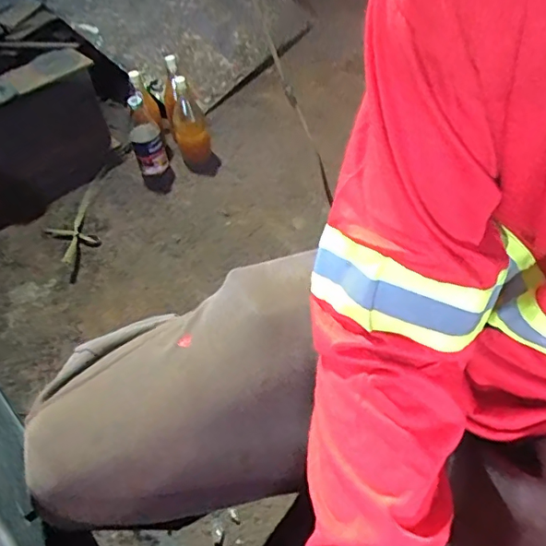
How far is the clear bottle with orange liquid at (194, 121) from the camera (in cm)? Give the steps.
Edges: (174, 77), (202, 166)
True span: about 19.6 cm
Span in pixels = sqrt((202 - 174)^2 + (166 - 77)^2) = 93 px
Focal length: about 520 px
Depth = focal length * true span / span in pixels = 520 * 19.6 / 93 = 109.6 cm
